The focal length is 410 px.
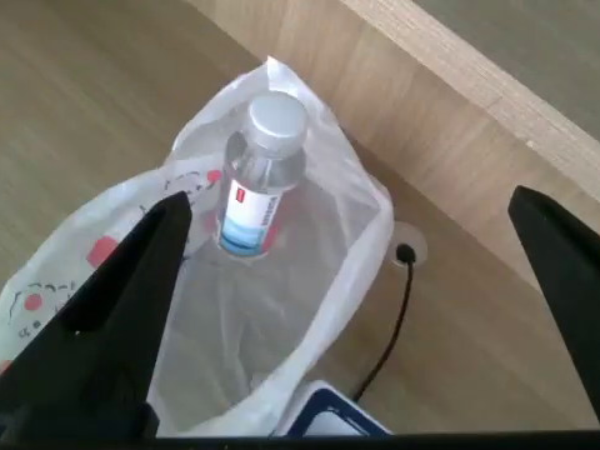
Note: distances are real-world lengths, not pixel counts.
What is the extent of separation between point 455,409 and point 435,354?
0.055 m

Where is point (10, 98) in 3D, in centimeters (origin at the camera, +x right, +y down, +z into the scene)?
(-29.6, -13.0, 42.7)

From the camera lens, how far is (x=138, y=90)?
18.67 inches

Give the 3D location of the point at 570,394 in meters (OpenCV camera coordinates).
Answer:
(0.297, 0.186, 0.432)

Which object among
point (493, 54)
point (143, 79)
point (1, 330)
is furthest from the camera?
point (143, 79)

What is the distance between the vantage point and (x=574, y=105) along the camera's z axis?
0.208 meters

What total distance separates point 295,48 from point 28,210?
0.311m

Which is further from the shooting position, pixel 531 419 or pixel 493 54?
pixel 531 419

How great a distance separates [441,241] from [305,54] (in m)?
0.265

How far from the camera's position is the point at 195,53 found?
0.521 meters

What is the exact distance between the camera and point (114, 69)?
47.9cm

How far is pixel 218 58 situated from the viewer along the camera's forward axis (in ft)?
1.698

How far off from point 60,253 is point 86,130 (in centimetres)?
18.0

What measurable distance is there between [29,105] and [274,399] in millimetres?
385

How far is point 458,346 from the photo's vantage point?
429 millimetres

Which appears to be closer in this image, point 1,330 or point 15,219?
point 1,330

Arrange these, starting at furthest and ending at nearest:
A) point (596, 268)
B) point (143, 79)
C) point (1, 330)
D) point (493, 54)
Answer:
point (143, 79), point (1, 330), point (493, 54), point (596, 268)

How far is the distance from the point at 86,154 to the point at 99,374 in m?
0.406

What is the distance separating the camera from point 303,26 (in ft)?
1.381

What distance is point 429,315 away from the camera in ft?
1.438

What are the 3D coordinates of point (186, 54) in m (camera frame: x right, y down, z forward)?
(-0.141, -0.215, 0.517)

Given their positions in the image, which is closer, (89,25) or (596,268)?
(596,268)

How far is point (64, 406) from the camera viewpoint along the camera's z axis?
0.063m
